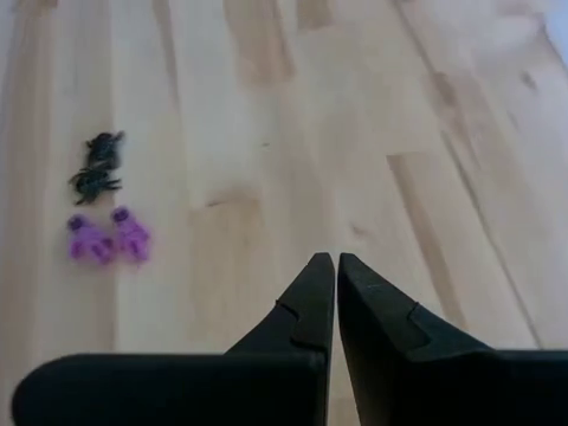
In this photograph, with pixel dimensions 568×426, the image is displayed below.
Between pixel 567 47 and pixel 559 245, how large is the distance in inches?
6.88

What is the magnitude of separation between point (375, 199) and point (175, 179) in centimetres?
12.8

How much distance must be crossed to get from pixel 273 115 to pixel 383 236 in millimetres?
113

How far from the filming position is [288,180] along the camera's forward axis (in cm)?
24.8

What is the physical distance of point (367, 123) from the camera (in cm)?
26.6

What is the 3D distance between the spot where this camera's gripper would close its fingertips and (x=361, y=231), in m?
0.128

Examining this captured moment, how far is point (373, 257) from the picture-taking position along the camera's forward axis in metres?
0.225

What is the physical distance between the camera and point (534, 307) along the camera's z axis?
21.0cm

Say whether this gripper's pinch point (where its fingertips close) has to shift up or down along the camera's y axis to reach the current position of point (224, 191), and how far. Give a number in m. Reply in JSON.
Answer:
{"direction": "up", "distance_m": 0.032}

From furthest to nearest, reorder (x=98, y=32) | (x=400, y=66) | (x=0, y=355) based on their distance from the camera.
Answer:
(x=98, y=32) → (x=400, y=66) → (x=0, y=355)

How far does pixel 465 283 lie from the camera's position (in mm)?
217

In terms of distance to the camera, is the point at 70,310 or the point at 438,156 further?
the point at 438,156

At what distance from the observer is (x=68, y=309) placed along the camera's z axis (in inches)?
8.57

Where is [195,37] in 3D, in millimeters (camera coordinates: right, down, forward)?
(-69, -138, 304)

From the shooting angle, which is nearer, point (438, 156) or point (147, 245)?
point (147, 245)

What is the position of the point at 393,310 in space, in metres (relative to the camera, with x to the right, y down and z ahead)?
(0.021, 0.018, 0.072)

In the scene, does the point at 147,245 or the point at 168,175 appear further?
the point at 168,175

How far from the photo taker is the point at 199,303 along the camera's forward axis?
217mm

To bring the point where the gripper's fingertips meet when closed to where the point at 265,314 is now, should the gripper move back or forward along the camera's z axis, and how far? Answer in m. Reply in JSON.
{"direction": "forward", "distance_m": 0.105}

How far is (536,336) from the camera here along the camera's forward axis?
20.3 cm

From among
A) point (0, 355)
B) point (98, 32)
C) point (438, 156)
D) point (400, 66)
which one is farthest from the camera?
point (98, 32)

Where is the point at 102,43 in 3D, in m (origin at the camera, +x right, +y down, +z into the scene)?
(-0.140, -0.131, 0.303)

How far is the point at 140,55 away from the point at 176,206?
0.444 ft

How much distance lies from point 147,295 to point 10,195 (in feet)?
0.375

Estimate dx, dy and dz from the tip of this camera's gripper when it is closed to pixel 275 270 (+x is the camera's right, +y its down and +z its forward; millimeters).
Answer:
(-21, 15, 115)

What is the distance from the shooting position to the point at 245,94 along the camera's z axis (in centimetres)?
27.9

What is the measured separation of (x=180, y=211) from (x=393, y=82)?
17.8 cm
